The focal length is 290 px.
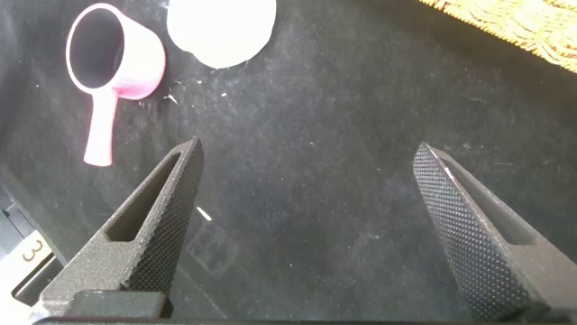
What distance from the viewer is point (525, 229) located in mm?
76

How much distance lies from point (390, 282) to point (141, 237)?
212mm

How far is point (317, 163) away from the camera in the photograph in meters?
0.260

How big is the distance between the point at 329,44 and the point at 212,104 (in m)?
0.130

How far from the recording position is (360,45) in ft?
0.810

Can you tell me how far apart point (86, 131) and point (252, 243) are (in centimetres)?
26.6

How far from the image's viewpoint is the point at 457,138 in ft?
0.718

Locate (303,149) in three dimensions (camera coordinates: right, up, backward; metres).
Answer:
(0.015, 0.014, -0.265)

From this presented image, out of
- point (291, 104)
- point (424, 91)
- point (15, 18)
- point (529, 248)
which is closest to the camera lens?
point (529, 248)

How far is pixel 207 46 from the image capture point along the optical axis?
304 millimetres

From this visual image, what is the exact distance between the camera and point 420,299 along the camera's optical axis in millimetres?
227

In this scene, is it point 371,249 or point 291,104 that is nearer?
point 371,249

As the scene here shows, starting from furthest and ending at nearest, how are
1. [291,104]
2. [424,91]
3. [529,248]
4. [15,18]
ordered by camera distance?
[15,18] > [291,104] > [424,91] > [529,248]

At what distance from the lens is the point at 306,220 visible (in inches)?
10.35

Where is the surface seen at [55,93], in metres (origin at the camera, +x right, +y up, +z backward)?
(-0.311, 0.097, -0.390)

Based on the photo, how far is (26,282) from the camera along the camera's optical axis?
43.6 cm

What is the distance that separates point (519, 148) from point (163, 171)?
231 mm

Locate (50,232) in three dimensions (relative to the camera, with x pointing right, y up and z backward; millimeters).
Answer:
(-319, -91, -392)

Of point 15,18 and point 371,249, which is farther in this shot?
point 15,18

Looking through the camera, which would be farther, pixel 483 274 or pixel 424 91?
pixel 424 91

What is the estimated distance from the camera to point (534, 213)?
0.201m

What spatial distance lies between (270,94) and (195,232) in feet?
0.533

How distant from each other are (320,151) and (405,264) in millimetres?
115
